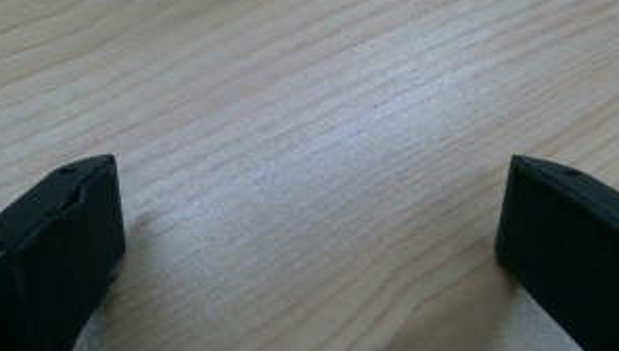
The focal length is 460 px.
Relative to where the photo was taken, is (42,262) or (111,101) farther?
(111,101)

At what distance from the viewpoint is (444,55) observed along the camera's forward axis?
0.423 feet

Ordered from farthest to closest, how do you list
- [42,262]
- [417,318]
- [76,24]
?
[76,24], [417,318], [42,262]

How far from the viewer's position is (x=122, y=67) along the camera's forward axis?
11.8 centimetres

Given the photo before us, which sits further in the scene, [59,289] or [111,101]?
[111,101]

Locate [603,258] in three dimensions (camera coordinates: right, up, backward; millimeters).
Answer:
(42, -12, -71)

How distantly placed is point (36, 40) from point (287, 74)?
0.236ft

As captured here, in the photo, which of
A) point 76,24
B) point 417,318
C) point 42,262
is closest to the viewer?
point 42,262

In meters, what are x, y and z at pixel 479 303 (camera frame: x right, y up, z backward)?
(0.036, -0.027, -0.101)

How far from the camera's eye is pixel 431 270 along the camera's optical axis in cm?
10.3

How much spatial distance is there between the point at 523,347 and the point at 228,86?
0.089 metres

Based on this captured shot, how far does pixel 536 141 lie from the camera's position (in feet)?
0.392

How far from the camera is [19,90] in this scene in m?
0.112

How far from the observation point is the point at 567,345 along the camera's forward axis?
99mm

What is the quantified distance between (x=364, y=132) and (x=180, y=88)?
0.049m

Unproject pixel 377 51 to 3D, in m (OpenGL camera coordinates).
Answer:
(0.019, 0.035, -0.128)

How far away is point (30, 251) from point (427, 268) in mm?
78

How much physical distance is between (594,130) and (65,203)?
0.124 metres

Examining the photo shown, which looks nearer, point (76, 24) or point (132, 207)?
point (132, 207)

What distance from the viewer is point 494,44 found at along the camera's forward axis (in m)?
0.132

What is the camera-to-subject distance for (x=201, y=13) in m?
0.128

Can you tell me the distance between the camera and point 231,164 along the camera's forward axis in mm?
109

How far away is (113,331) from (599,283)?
0.282 ft
